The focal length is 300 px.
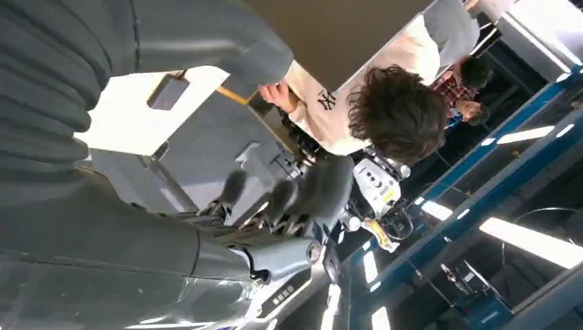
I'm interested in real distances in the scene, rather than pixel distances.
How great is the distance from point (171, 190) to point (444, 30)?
6.748 feet

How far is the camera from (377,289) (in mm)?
3953

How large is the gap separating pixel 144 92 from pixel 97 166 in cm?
121.1

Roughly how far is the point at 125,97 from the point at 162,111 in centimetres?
10.3

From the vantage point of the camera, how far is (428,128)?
0.723 m

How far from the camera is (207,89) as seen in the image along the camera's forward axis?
616 millimetres

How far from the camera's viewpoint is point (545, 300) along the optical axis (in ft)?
6.041

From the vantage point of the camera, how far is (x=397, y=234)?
214.6 centimetres

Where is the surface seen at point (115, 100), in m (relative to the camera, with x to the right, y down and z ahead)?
(-0.266, -0.102, 0.445)

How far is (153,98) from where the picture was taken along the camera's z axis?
50.1cm

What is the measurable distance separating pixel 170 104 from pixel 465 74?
221.3cm

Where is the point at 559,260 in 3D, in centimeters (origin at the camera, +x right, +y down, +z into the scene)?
(190.9, 66.7, 210.0)

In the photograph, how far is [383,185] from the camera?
6.743ft

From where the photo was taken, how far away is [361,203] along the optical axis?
2098 millimetres

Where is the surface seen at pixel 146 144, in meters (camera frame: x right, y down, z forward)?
(-0.299, -0.048, 0.610)

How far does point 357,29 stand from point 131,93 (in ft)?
1.137

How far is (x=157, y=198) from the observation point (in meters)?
1.527

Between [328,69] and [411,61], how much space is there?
0.633m
